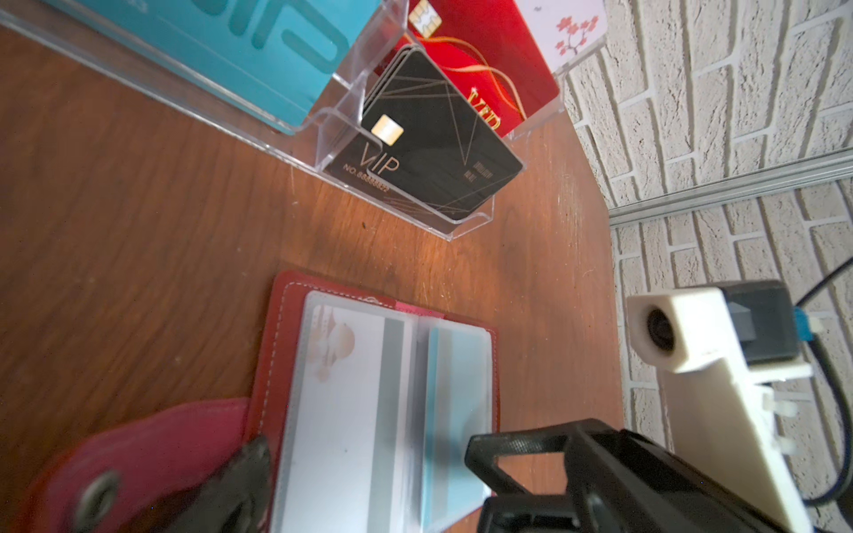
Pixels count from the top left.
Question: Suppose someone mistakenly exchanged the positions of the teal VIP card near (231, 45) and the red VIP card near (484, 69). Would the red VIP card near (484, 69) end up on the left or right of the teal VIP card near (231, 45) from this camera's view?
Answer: left

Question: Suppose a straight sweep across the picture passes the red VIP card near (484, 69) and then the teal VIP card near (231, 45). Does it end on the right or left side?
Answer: left

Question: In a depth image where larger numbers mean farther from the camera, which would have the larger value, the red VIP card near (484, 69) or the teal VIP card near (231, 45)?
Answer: the red VIP card

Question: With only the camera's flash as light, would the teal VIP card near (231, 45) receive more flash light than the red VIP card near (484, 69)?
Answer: yes

